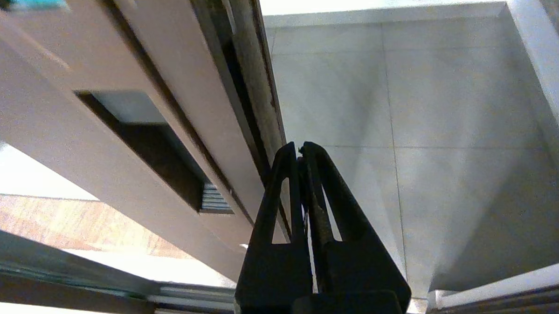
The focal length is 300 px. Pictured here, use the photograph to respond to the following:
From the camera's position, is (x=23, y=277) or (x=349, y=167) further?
(x=349, y=167)

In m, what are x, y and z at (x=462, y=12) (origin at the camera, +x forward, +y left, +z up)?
(1.586, -0.961, 0.756)

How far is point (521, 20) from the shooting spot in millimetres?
1493

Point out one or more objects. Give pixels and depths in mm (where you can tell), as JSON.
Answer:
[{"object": "tiled balcony floor", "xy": [394, 109], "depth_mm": 1377}, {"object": "recessed handle", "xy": [147, 142]}]

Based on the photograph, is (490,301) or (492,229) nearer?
(490,301)

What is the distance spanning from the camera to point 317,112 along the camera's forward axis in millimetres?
1417

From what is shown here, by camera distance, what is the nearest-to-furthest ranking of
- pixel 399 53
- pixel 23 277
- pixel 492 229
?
pixel 23 277 < pixel 492 229 < pixel 399 53

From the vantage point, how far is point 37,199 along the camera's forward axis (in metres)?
1.37

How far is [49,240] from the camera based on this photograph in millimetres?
1263

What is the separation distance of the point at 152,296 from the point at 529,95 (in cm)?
171.2

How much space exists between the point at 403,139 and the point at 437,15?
0.80 meters

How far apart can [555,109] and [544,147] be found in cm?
18.8

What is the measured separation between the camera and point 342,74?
59.57 inches

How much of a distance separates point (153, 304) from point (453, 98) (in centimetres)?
148.6

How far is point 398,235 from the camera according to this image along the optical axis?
3.696 feet

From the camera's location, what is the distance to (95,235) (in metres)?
1.26

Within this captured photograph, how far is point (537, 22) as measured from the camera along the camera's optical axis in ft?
4.60

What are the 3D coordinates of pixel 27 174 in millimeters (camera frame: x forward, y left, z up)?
(1422, 1222, -87)
